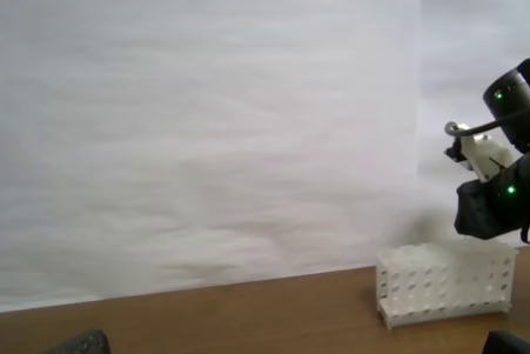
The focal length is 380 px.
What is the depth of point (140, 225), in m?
0.61
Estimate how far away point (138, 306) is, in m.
0.62
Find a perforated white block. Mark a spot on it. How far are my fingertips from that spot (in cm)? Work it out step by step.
Where the fingertips would meet: pixel (293, 353), depth: about 9.6 cm
Perforated white block: pixel (445, 280), depth: about 50.8 cm
Ahead = object depth - fingertip depth = 50.8 - 9.6 = 41.2 cm
Right of the fingertips: about 20.5 cm
Down from the fingertips: about 5.5 cm
Total distance = sqrt(ahead^2 + right^2 + down^2) = sqrt(41.2^2 + 20.5^2 + 5.5^2) = 46.3 cm
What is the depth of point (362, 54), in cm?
57.1
